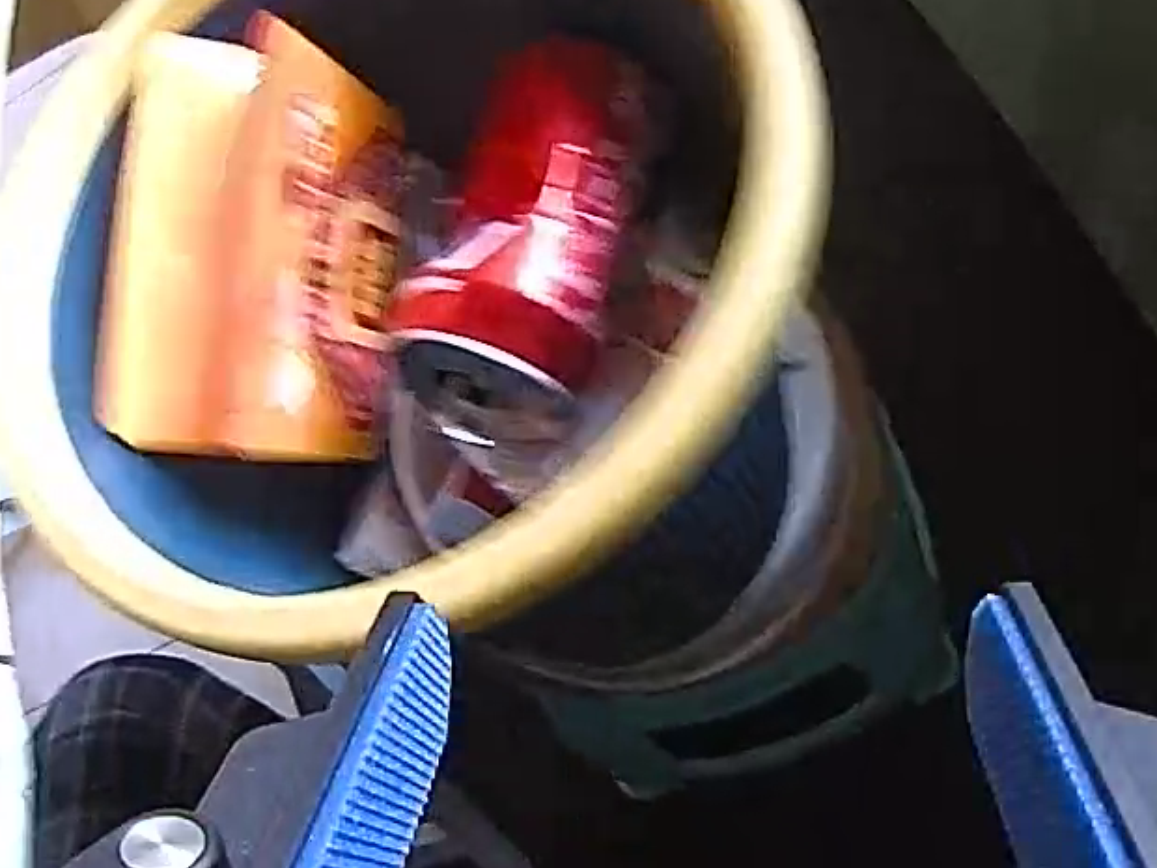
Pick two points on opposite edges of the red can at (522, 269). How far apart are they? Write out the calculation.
True size ≈ 11.8 cm
Edges: (446, 430), (624, 58)
Size in pixels = sqrt((624 - 446)^2 + (430 - 58)^2) = 412 px
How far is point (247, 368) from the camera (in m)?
0.289
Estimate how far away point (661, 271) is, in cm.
30.9
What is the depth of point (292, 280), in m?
0.295
